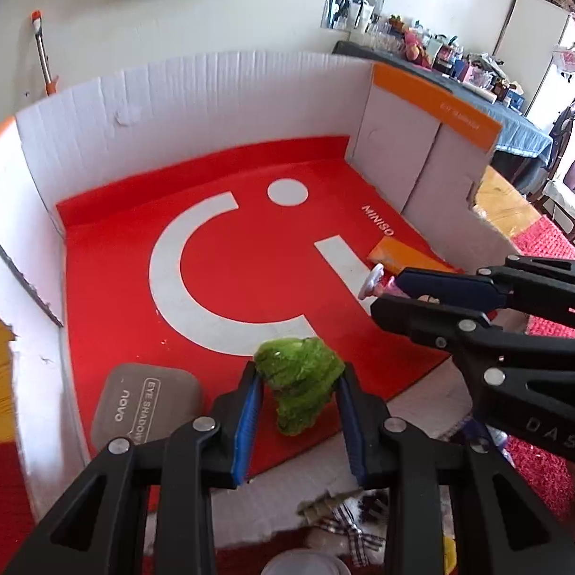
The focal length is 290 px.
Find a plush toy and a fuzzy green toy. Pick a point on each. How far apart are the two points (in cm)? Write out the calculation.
Plush toy: at (351, 523), depth ≈ 9.8 cm
Fuzzy green toy: at (299, 381), depth ≈ 10.2 cm
Difference across the image ≈ 7.1 cm
Depth difference = 10.2 - 9.8 = 0.4 cm
Straight-line distance = sqrt(difference across the image^2 + depth difference^2) = sqrt(7.1^2 + 0.4^2) = 7.1 cm
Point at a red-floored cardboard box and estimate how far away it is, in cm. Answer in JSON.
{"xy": [185, 97], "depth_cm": 15.6}
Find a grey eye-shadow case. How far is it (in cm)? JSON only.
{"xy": [143, 409], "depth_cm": 10.2}
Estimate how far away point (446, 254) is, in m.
0.201
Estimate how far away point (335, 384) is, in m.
0.108
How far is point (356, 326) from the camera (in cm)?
16.3
